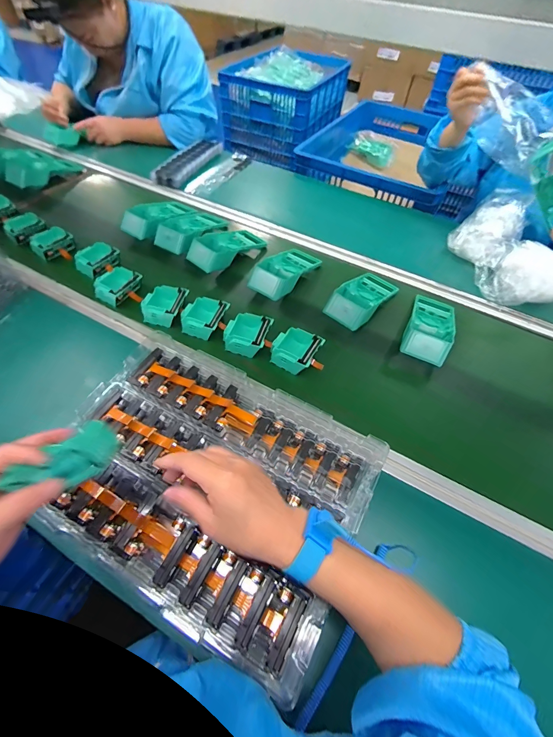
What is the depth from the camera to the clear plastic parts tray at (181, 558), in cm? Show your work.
Edge pixels: (39, 513), (338, 667)
True size parallel to the image plane ≈ 42.1 cm
Apparent size = √((338 − 39)² + (667 − 513)²) = 336 px
Focal length ≈ 320 px
Depth = focal length × true size ÷ apparent size = 320 × 42.1 ÷ 336 = 40.1 cm
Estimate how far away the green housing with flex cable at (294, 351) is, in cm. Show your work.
Edge pixels: (271, 344), (323, 344)
True size parallel to the image plane ≈ 9.5 cm
Apparent size = 323 − 271 = 52 px
Depth = focal length × true size ÷ apparent size = 320 × 9.5 ÷ 52 = 58.5 cm
